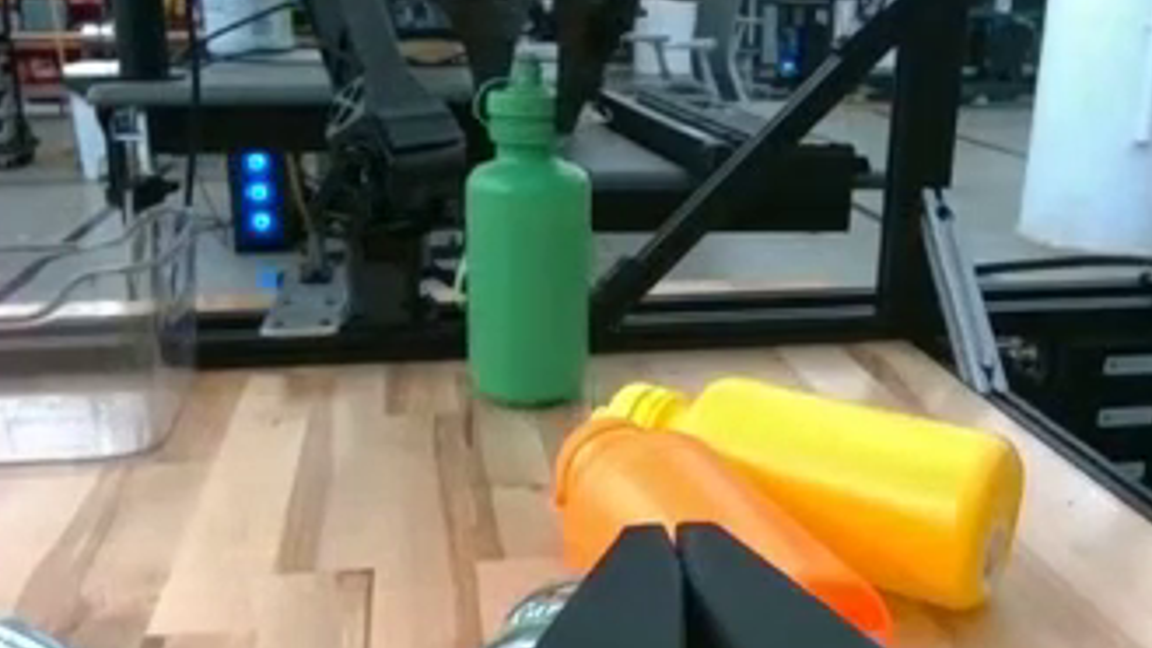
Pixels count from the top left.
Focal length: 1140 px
- answer left or right: which way must the yellow bottle located at (852, 478) move to be horizontally centred in the image?
- Left.
- To reach the yellow bottle located at (852, 478), which vertical direction in the picture must the green bottle located at (526, 243) travel?
- Down.
- Which way must the yellow bottle located at (852, 478) move to reach the green bottle located at (526, 243), left or right?
- Left.
- Suppose the fingers open to 14 centimetres. Is the green bottle located at (526, 243) narrow enough to slip between them? (yes/no)
- Yes.
